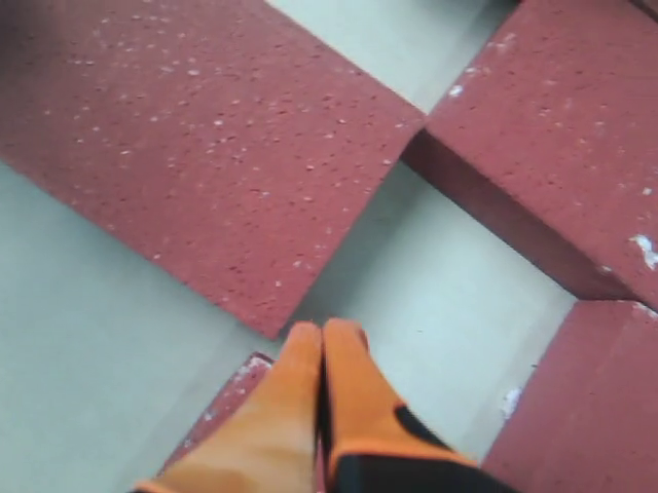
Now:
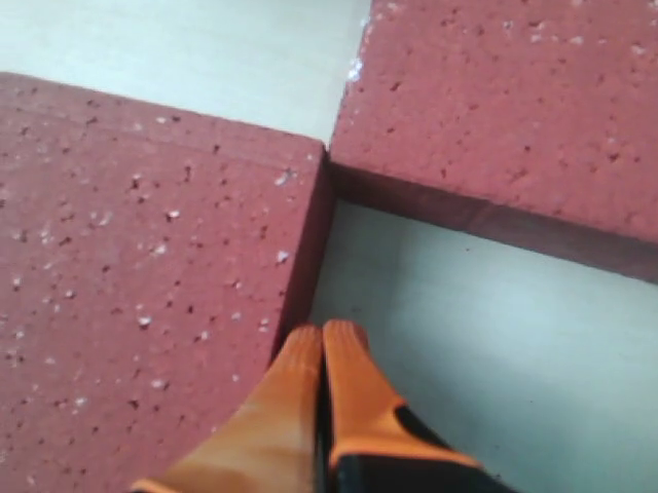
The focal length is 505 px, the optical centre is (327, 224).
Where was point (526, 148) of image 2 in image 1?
[517, 164]
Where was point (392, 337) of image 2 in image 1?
[396, 241]
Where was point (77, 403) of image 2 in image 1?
[261, 189]
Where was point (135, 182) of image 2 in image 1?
[327, 94]
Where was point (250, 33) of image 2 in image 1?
[383, 38]
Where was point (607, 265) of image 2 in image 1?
[520, 246]
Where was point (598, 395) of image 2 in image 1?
[488, 311]
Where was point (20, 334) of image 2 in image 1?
[241, 143]
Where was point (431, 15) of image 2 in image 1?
[499, 82]
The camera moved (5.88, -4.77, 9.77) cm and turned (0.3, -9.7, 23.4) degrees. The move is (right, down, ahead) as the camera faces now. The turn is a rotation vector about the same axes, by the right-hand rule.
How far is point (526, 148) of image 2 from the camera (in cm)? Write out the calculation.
Same point in image 1: (517, 164)
Lens distortion: small
With the camera's turn undone = (517, 164) rotated by (-0.3, 9.7, -23.4) degrees = (576, 68)
Parallax in y = 68 − 148 = -80 px
Pixels from centre = 68 − 224 = -156 px
Depth = (focal length × move down − pixels from centre × move ahead) / parallax = (505 × (-4.77) − (-156) × 9.77) / (-80) = (-2408.85 − (-1524.12)) / (-80) = -884.73 / (-80) = 11.1 cm
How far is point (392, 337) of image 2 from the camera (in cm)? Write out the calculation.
Same point in image 1: (396, 241)
Lens distortion: small
With the camera's turn undone = (396, 241) rotated by (-0.3, 9.7, -23.4) degrees = (485, 197)
Parallax in y = 197 − 337 = -140 px
Pixels from centre = 197 − 224 = -27 px
Depth = (focal length × move down − pixels from centre × move ahead) / parallax = (505 × (-4.77) − (-27) × 9.77) / (-140) = (-2408.85 − (-263.79)) / (-140) = -2145.06 / (-140) = 15.3 cm
